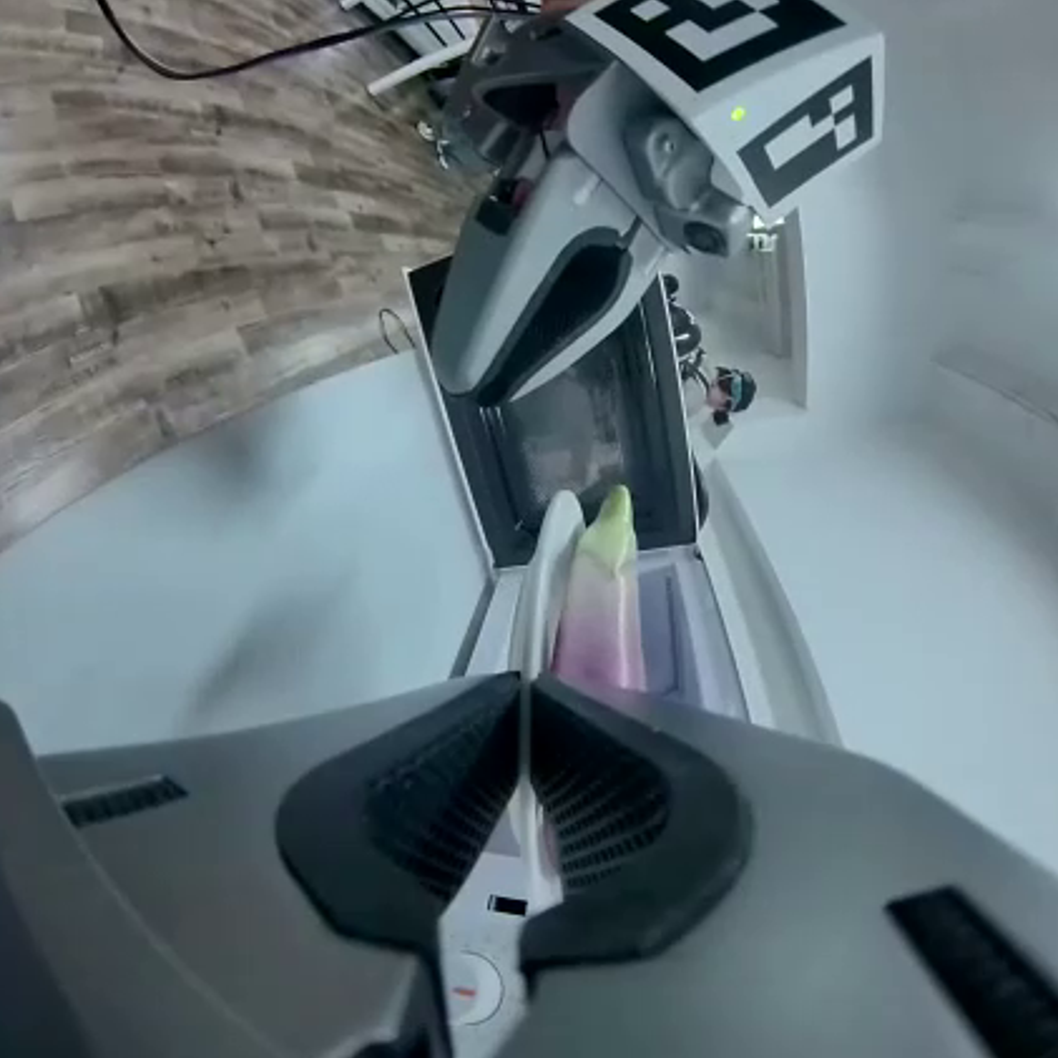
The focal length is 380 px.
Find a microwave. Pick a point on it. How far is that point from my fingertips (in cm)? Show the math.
Where the fingertips would meet: pixel (509, 670), depth ≈ 10.7 cm
Microwave: pixel (604, 423), depth ≈ 38.4 cm
Ahead = object depth - fingertip depth = 38.4 - 10.7 = 27.7 cm
Right of the fingertips ≈ 8.1 cm
Down from the fingertips ≈ -12.4 cm
Distance = √(ahead² + right² + down²) = √(27.7² + 8.1² + (-12.4)²) = 31.4 cm
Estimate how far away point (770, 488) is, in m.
2.018
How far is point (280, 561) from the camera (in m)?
0.199
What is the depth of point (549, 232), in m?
0.112
